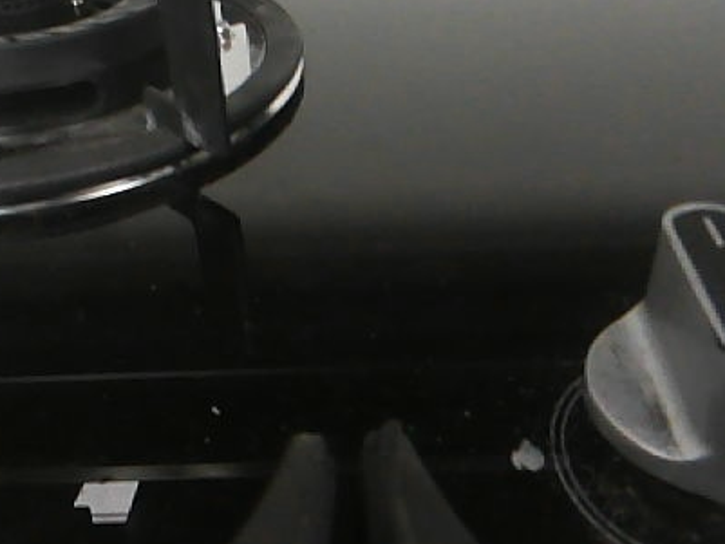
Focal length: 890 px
### Camera distance of point column 378, row 472, in meters?
0.101 meters

### how far away is point column 640, row 440 from point column 378, row 472
Answer in meters.
0.064 meters

### what is distance of point column 268, row 539 to the camera
Answer in meters.
0.086 meters

### Estimate depth: point column 686, row 450. Answer in meters.
0.145 meters

